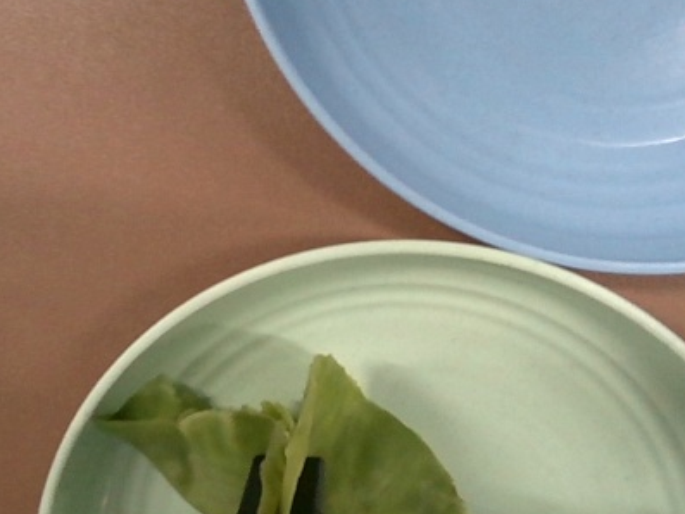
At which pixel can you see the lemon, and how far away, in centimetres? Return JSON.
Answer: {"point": null, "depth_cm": null}
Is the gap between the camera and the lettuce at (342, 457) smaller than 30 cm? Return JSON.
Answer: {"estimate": true}
